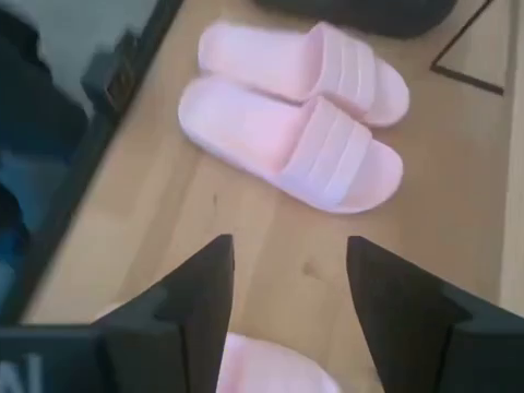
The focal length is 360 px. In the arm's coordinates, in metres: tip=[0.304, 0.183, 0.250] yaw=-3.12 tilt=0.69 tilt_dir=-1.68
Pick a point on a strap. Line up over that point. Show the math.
Strap: at (320, 170)
Where the gripper would land: (243, 298)
Offset right in the picture ~ 0.070 m
Offset up in the picture ~ 0.120 m
Picture right, in the arm's axes = (cos(yaw), sin(yaw)) = (cos(-3.12), sin(-3.12)) = (-1.000, -0.022)
Picture up, in the arm's axes = (-sin(yaw), cos(yaw)) = (0.022, -1.000)
Move = offset right * picture right + offset up * picture up = 0.070 * (-1.000, -0.022) + 0.120 * (0.022, -1.000) = (-0.067, -0.122) m
New position = tip + move = (0.304, 0.183) + (-0.067, -0.122) = (0.237, 0.061) m
Length of the move = sqrt((-0.067)**2 + (-0.122)**2) = 0.139 m
Lined up before the move (within 0.02 m)? 0.139 >= 0.02, so no
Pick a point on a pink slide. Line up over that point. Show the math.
Pink slide: at (302, 146)
Where the gripper would land: (243, 298)
Offset right in the picture ~ 0.051 m
Offset up in the picture ~ 0.140 m
Picture right, in the arm's axes = (cos(yaw), sin(yaw)) = (cos(-3.12), sin(-3.12)) = (-1.000, -0.022)
Picture up, in the arm's axes = (-sin(yaw), cos(yaw)) = (0.022, -1.000)
Move = offset right * picture right + offset up * picture up = 0.051 * (-1.000, -0.022) + 0.140 * (0.022, -1.000) = (-0.048, -0.141) m
New position = tip + move = (0.304, 0.183) + (-0.048, -0.141) = (0.256, 0.042) m
Length of the move = sqrt((-0.048)**2 + (-0.141)**2) = 0.149 m
Lined up before the move (within 0.02 m)? 0.149 >= 0.02, so no
